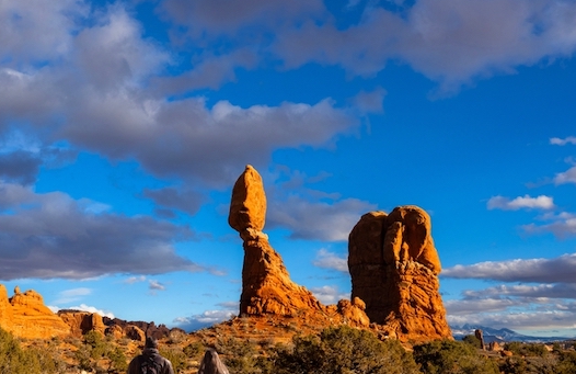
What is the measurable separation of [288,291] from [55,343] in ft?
80.7

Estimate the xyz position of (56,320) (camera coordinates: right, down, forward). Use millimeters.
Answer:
(-32843, 19058, 73145)

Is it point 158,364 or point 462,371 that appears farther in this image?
point 462,371

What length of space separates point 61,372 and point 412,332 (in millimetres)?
43902

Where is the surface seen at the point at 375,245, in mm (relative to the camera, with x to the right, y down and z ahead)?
(11580, 7922, 71713)

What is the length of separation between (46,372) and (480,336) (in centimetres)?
6256

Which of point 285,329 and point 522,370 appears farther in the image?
point 285,329

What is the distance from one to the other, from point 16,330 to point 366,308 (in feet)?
143

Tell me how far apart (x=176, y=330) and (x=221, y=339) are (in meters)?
23.8

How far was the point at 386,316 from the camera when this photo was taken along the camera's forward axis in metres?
64.7

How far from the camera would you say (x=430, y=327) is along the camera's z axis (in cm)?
6387

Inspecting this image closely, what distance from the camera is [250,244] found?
5993 cm

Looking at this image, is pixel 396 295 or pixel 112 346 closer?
pixel 112 346

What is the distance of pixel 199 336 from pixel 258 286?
8.70m

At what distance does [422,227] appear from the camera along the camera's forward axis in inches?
2720

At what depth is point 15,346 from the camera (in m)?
13.3

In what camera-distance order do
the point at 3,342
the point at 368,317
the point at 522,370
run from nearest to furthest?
the point at 3,342
the point at 522,370
the point at 368,317

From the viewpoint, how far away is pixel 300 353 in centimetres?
1562

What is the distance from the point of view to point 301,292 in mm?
58178

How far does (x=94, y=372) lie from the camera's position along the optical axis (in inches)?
1211

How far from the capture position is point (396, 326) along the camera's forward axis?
60924 millimetres

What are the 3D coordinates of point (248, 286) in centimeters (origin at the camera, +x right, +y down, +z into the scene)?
(-446, 1114, 5837)

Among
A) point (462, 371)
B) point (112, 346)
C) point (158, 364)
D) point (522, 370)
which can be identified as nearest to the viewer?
point (158, 364)
